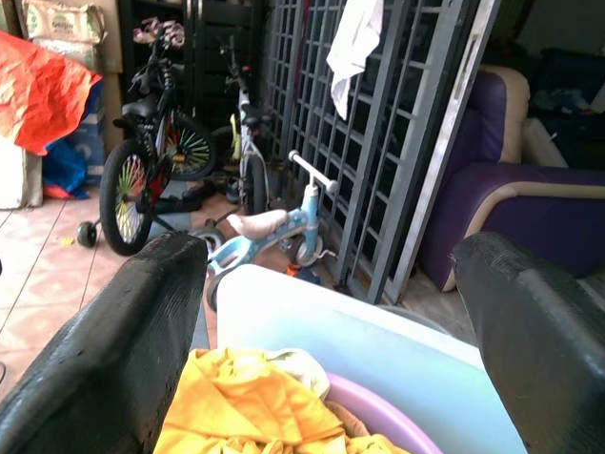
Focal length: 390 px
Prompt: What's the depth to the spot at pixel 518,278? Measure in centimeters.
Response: 7 centimeters

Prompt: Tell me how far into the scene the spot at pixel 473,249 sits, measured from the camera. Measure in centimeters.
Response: 9 centimeters

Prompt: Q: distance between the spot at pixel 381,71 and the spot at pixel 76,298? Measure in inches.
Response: 49 inches

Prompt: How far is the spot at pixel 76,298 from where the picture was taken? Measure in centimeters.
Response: 128 centimeters

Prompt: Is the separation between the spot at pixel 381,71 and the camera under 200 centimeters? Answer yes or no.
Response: Yes

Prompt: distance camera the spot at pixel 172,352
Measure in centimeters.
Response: 8 centimeters

